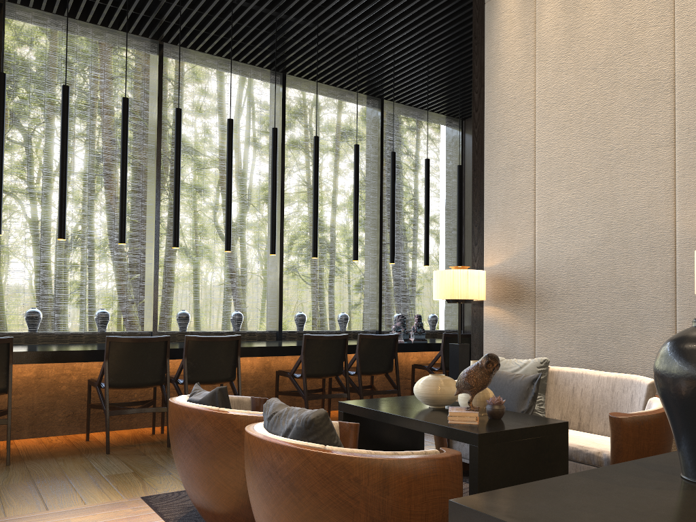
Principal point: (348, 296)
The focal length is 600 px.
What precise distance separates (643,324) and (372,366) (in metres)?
2.65

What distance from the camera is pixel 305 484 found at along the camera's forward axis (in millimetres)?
1786

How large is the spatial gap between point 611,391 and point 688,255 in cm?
85

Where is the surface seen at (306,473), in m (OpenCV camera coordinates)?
(-0.12, 0.52, 1.79)

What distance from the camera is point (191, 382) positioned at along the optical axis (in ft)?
15.4

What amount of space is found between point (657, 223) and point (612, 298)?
1.64ft

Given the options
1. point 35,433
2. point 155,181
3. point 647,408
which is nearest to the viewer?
point 647,408

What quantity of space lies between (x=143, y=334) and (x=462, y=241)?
4.80 meters

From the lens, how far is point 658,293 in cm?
341

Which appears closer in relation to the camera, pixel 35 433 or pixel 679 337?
pixel 679 337

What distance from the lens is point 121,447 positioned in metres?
4.42

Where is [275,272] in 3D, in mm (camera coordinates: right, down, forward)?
(-879, -297, 7308)

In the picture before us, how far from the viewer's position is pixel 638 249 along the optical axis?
3511mm

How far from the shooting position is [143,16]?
641cm

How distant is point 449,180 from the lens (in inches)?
361

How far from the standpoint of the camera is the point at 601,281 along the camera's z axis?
370cm

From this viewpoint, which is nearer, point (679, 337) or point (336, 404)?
point (679, 337)

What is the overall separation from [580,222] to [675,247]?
2.08 ft

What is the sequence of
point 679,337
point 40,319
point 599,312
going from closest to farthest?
point 679,337 → point 599,312 → point 40,319

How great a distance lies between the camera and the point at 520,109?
427 centimetres

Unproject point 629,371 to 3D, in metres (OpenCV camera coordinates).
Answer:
(1.65, 0.44, 3.54)

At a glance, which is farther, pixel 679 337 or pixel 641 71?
pixel 641 71

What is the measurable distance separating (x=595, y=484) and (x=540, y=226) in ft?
8.82
